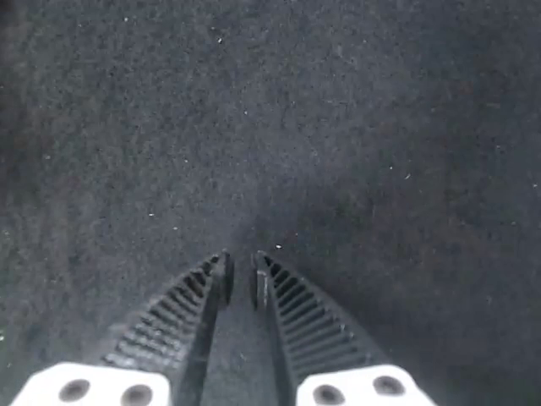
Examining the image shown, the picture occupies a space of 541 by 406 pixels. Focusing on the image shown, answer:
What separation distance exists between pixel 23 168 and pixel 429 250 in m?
0.15

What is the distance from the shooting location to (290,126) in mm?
137

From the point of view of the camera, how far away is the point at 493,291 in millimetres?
125

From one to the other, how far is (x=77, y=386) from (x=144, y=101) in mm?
100

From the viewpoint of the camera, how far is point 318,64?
0.14 m

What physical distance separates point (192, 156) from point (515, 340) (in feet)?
0.41

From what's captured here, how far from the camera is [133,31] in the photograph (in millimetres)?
144

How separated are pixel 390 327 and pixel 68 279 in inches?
4.48

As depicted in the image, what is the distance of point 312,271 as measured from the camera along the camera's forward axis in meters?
0.13

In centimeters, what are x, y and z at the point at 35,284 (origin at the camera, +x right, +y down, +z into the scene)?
(-8.4, 3.1, 14.1)

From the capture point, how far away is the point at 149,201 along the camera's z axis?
137 mm

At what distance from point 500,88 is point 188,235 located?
0.12 m

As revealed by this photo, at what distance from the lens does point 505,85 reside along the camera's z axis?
131 mm

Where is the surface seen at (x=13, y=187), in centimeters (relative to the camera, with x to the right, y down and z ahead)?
(-9.5, -0.5, 14.6)

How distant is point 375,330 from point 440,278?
2.7 cm

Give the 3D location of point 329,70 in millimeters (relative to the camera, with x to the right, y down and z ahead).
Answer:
(23, -46, 137)

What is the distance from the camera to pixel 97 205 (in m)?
0.14

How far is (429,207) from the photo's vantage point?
130 millimetres
